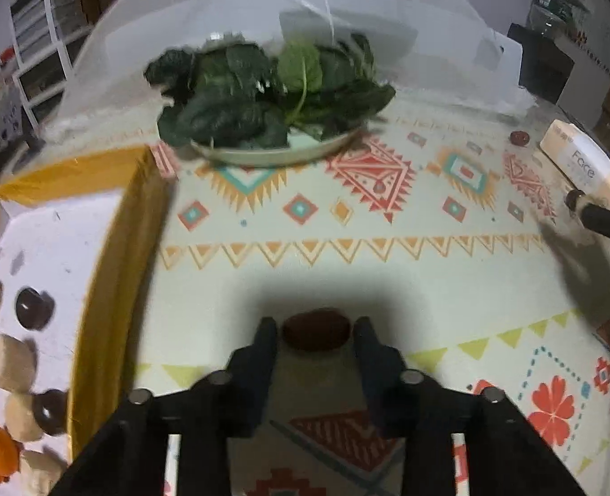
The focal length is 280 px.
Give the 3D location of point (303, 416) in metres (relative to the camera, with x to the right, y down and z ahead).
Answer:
(-0.001, 0.075, 0.107)

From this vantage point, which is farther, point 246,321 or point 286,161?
point 286,161

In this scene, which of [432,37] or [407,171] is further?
[432,37]

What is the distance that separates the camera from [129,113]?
259 millimetres

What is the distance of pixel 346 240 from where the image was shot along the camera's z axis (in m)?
0.161

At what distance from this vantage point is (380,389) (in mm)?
72

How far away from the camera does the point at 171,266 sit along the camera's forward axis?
148mm

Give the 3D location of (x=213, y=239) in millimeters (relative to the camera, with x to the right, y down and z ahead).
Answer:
(-55, -5, 159)

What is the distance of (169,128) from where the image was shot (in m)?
0.180

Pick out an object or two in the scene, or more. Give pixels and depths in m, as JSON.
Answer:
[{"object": "yellow-rimmed tray", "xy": [108, 263], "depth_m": 0.104}, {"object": "red date", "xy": [315, 329], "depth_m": 0.119}]

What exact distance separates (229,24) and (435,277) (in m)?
0.450

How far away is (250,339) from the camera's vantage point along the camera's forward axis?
0.127 m

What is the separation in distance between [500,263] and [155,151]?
0.290 metres

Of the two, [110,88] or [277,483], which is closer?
[277,483]

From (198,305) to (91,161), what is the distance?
0.441 feet

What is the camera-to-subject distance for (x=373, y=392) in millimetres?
74

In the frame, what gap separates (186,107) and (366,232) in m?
0.138

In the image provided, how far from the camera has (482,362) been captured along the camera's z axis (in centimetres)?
11.8
